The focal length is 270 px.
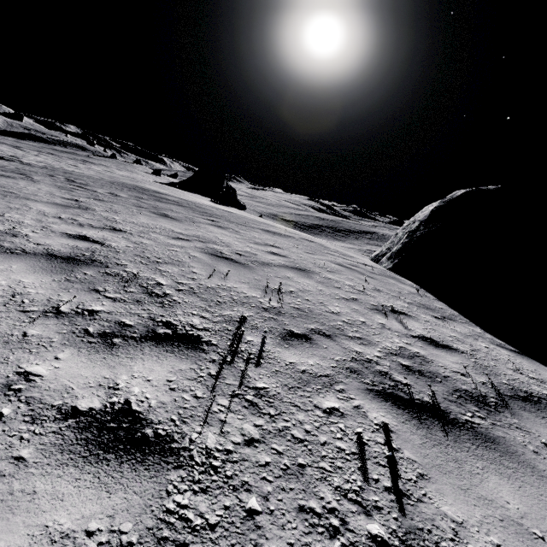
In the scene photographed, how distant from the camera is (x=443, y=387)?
2934mm

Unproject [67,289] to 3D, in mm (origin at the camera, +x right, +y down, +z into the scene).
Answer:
(-2159, 165, 2861)

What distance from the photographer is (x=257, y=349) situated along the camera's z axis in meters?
2.71

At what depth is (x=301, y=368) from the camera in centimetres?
258

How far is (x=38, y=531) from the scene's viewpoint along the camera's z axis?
103 centimetres

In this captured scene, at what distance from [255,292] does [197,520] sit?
10.0ft

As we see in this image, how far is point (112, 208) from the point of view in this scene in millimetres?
7801

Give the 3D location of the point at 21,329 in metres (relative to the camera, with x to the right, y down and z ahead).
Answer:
(-1.92, 0.43, 2.09)

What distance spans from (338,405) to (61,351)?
2129mm

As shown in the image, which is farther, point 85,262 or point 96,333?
point 85,262

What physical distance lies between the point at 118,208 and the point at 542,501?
9.52 meters

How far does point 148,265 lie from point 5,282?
5.31 feet

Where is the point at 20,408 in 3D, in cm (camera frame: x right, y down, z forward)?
(-137, 73, 148)

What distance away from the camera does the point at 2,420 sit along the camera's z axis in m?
1.39

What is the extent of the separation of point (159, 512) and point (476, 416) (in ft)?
9.16

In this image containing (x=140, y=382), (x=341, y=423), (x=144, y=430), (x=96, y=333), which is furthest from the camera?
(x=96, y=333)

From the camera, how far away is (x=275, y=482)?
146 centimetres

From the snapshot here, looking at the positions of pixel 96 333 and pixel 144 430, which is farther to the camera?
pixel 96 333

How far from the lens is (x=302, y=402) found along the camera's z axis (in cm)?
213

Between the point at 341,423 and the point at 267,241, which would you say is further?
the point at 267,241

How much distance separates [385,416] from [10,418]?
244 centimetres

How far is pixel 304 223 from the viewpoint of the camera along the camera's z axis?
6875 cm

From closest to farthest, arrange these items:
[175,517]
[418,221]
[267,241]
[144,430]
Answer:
[175,517], [144,430], [267,241], [418,221]
